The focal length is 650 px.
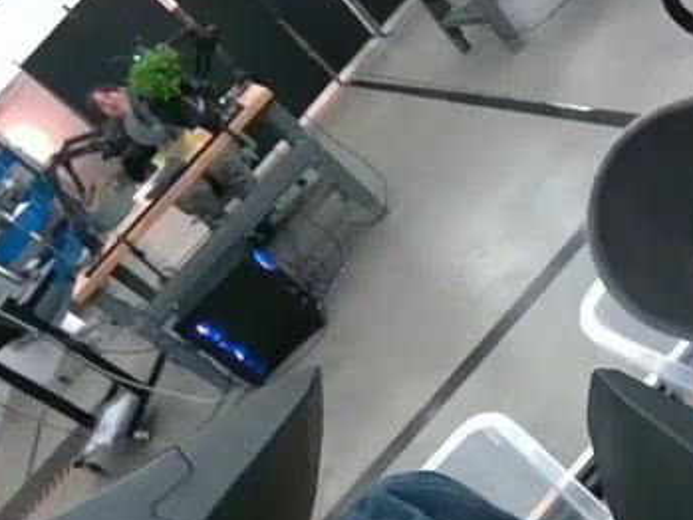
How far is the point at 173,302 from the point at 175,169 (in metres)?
0.584

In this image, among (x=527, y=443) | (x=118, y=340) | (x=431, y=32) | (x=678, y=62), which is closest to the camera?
(x=527, y=443)

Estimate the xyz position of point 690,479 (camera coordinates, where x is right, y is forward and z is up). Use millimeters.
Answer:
(41, 71, -26)

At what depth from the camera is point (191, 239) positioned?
3.274 m

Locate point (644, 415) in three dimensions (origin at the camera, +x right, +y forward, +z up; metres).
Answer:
(0.040, 0.083, -0.021)

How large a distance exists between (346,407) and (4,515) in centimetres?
286.0

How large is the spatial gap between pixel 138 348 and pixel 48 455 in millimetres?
1112

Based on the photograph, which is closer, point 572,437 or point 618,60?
point 572,437

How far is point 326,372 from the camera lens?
2.662 meters

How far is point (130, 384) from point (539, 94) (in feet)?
8.373

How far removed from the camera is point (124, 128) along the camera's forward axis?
122.88 inches

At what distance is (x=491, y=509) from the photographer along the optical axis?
41.5cm

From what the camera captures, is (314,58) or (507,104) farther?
(314,58)

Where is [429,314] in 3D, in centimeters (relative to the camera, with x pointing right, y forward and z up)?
(32.0, 241.8, -20.8)

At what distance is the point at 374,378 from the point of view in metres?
2.401

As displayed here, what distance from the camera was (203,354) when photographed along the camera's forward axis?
292.4cm

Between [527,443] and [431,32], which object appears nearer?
[527,443]

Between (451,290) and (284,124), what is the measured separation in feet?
3.858

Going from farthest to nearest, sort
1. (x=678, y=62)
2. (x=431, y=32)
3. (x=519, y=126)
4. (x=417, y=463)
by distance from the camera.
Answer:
(x=431, y=32)
(x=519, y=126)
(x=678, y=62)
(x=417, y=463)

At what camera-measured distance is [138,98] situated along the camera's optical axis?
2884 mm

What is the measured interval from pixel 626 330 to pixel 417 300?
212.9 cm

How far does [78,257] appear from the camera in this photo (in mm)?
3197

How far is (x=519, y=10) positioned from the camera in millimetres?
3421
